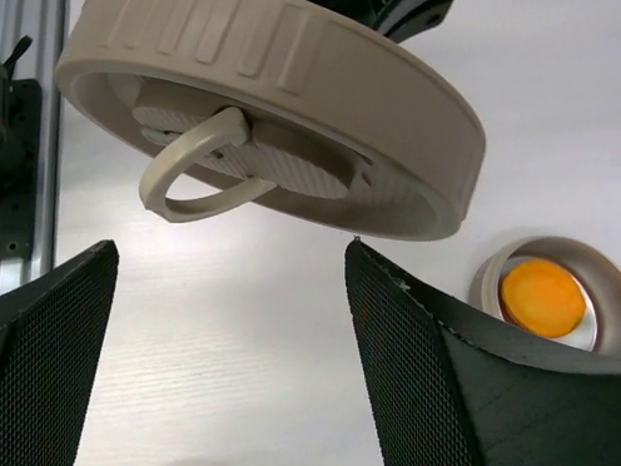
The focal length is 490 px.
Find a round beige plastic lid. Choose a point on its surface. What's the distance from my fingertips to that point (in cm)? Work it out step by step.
Where the fingertips would meet: pixel (227, 248), depth ≈ 14.9 cm
Round beige plastic lid: pixel (269, 97), depth ≈ 8.8 cm
Ahead = object depth - fingertip depth = 8.8 - 14.9 = -6.1 cm
Right of the fingertips ≈ 0.9 cm
Down from the fingertips ≈ -3.5 cm
Distance = √(ahead² + right² + down²) = √((-6.1)² + 0.9² + (-3.5)²) = 7.1 cm
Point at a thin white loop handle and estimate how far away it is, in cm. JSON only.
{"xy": [224, 128], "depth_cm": 11.4}
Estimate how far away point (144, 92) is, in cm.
12.8
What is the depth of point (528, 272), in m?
0.41
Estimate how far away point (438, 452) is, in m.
0.08
